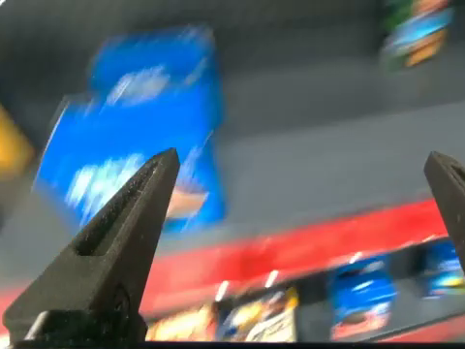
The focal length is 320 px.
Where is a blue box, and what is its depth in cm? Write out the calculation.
Position in the image: (364, 292)
Edge pixels: (332, 303), (394, 289)
Apparent span = sqrt((394 - 332)^2 + (303 - 289)^2) = 64 px
Real span: about 9.9 cm
Distance = focal length * real span / apparent span = 320 * 9.9 / 64 = 49.5 cm
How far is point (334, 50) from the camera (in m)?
0.463
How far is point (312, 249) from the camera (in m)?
0.263
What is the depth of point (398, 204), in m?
0.272
